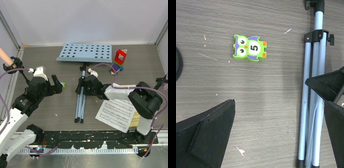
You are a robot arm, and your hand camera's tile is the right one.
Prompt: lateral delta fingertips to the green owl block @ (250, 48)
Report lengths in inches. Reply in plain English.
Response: Lining my fingers up with the green owl block @ (250, 48) takes a sideways move of 2.5 in to the left.

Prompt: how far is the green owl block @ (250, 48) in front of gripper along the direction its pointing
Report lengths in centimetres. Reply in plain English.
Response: Depth-wise, along the approach, the green owl block @ (250, 48) lies in front of the fingers by 17.9 cm.

